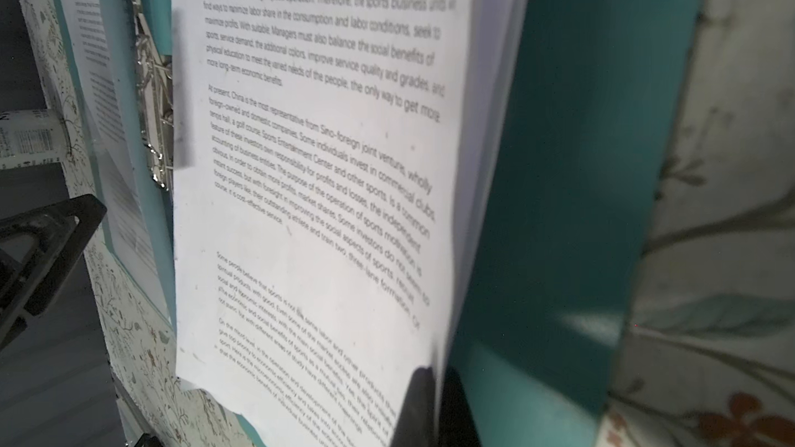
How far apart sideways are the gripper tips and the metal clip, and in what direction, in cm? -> Left by 14.0 centimetres.
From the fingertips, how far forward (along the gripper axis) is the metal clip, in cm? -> 13.1 centimetres.
